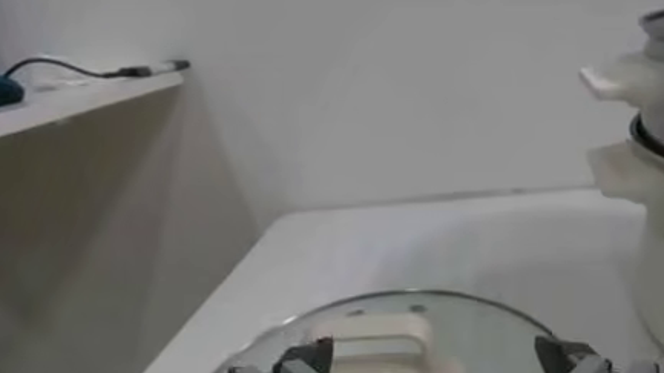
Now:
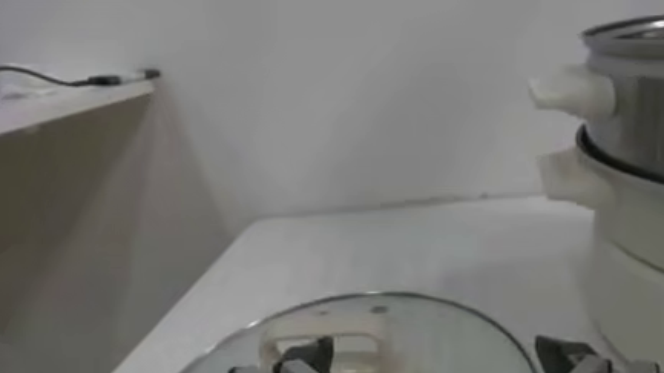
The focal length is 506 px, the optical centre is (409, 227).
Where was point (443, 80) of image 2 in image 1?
[478, 70]
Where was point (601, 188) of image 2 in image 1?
[661, 183]
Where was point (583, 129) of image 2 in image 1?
[638, 121]
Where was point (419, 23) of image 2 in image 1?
[454, 11]
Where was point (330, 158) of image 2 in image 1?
[360, 151]
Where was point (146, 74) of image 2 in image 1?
[176, 65]
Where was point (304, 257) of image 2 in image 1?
[335, 252]
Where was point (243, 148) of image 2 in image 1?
[272, 140]
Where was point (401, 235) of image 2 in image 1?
[433, 230]
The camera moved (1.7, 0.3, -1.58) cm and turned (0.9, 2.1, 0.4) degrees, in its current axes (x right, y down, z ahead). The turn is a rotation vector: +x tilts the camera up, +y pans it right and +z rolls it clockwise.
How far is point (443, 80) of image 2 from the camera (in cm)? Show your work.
In image 1: (478, 70)
Lens distortion: small
Corrected for the turn = (478, 70) rotated by (-0.9, -2.1, -0.4) degrees = (458, 79)
Parallax in x = 458 − 443 = 15 px
Pixels from centre = 458 − 409 = 49 px
Depth = (focal length × move right − pixels from centre × move ahead) / parallax = (506 × 1.7 − 49 × (-1.58)) / 15 = (860.2 − (-77.42)) / 15 = 937.62 / 15 = 62.5 cm
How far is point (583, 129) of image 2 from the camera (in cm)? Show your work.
In image 1: (638, 121)
Lens distortion: small
Corrected for the turn = (638, 121) rotated by (-0.9, -2.1, -0.4) degrees = (615, 129)
Parallax in x = 615 − 583 = 32 px
Pixels from centre = 615 − 409 = 206 px
Depth = (focal length × move right − pixels from centre × move ahead) / parallax = (506 × 1.7 − 206 × (-1.58)) / 32 = (860.2 − (-325.48)) / 32 = 1185.68 / 32 = 37.1 cm
